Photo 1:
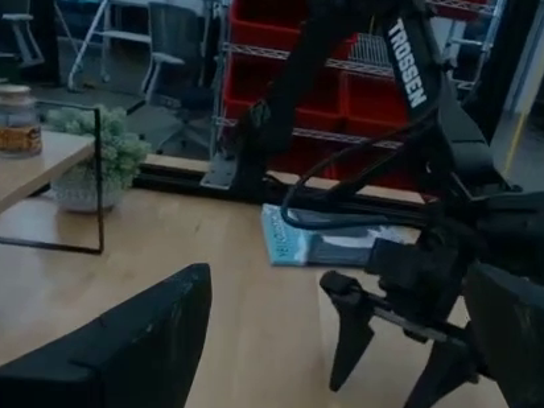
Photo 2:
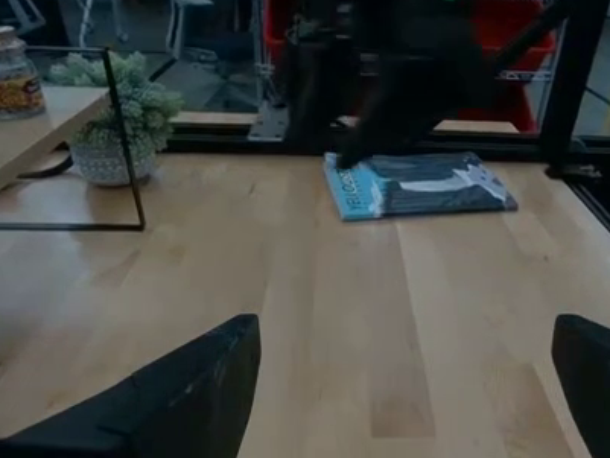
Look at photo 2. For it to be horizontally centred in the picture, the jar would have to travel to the right.
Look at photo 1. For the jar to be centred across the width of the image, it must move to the right.
